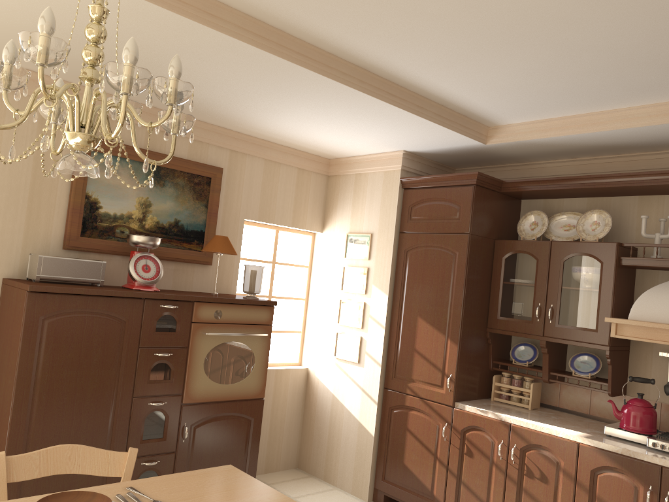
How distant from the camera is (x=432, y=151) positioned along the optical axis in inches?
161

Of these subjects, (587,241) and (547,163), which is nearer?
(587,241)

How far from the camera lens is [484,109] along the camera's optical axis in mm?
3363

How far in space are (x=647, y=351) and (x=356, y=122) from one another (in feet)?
7.27

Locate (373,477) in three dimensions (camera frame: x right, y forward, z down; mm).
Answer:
(275, 4100, 1602)

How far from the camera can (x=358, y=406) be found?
4.24 m

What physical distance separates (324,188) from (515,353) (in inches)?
77.1

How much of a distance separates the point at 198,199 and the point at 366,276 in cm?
133

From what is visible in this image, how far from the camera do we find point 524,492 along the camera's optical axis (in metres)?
3.28

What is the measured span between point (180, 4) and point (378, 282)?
2471 millimetres

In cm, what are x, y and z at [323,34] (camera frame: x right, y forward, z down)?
(-5, 257, -96)

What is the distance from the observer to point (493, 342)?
12.9 feet

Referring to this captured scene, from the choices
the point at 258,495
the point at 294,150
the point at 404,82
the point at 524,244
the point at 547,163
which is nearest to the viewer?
the point at 258,495

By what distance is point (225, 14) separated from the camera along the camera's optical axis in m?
2.40

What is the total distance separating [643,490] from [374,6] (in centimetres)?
258

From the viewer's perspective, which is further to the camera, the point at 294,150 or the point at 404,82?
the point at 294,150

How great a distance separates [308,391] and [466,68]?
287 centimetres

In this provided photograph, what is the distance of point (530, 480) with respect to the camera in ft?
10.7

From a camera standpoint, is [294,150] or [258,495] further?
[294,150]

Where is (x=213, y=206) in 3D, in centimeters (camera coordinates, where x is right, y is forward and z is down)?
(-83, 400, -30)

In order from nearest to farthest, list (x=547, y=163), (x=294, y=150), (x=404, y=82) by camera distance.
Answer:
(x=404, y=82) < (x=547, y=163) < (x=294, y=150)

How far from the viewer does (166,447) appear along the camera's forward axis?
11.0 ft

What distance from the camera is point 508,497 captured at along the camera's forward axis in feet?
11.0
